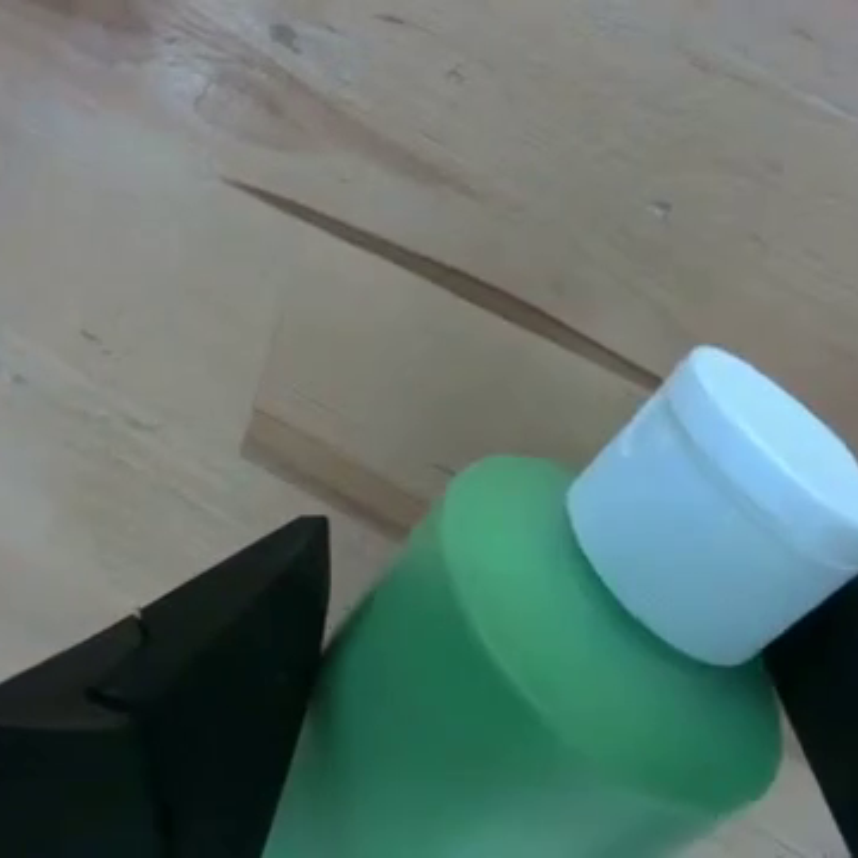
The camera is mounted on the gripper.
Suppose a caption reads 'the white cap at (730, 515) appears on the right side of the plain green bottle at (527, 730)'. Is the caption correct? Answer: Yes.
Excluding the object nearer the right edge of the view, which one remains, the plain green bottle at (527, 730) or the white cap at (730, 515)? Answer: The plain green bottle.
